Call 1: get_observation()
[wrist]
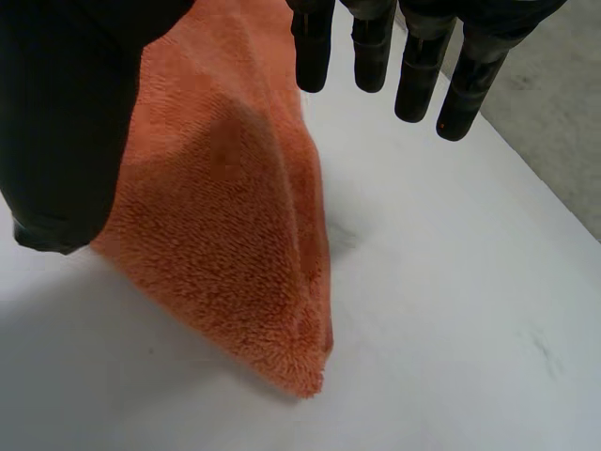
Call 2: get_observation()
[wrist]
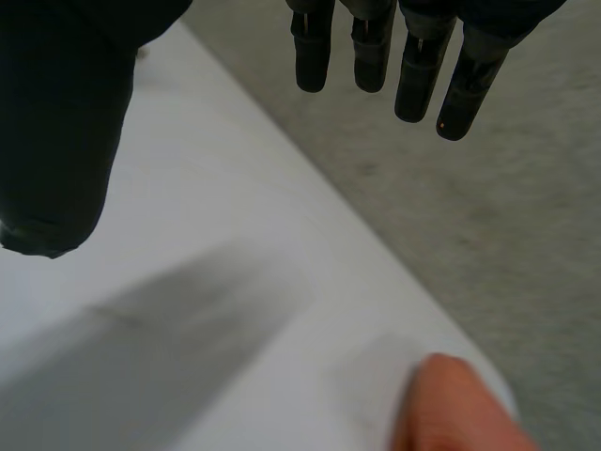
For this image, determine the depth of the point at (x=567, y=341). 581 mm
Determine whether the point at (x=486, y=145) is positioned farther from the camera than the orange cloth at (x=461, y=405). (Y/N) Y
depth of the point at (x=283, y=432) 248 mm
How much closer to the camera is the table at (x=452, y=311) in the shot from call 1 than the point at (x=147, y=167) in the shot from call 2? 70 mm
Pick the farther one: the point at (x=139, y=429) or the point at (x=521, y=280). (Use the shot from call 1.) The point at (x=521, y=280)
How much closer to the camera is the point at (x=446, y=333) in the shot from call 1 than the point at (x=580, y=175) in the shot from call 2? 282 mm
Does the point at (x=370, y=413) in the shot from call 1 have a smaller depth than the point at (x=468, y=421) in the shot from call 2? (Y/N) Y
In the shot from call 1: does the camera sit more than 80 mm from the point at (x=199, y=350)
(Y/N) Y
